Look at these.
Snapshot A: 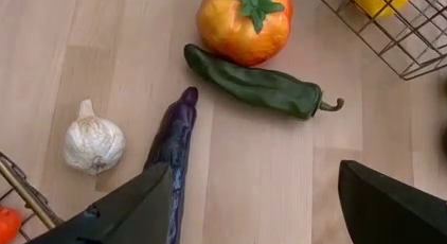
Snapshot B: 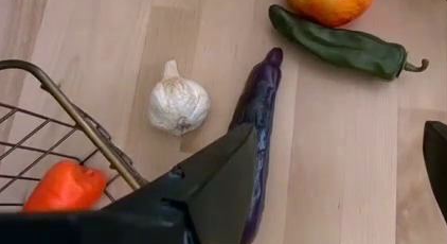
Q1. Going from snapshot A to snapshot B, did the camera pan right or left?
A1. left

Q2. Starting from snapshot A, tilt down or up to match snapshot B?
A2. down

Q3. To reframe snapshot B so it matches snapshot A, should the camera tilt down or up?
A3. up

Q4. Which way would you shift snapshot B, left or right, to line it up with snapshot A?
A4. left

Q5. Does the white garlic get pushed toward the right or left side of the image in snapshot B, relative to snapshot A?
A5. right

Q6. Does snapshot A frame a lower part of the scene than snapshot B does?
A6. no

